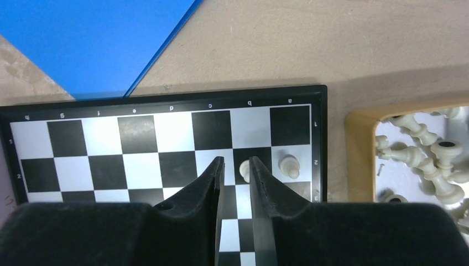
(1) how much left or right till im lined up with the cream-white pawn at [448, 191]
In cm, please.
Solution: right: 17.3
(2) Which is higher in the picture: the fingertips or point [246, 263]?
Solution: the fingertips
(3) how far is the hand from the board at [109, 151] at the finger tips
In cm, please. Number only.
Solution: 12.2
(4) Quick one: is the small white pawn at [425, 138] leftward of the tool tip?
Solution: no
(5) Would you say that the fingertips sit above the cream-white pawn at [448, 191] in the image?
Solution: yes
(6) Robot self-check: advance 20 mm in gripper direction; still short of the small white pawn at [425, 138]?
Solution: yes
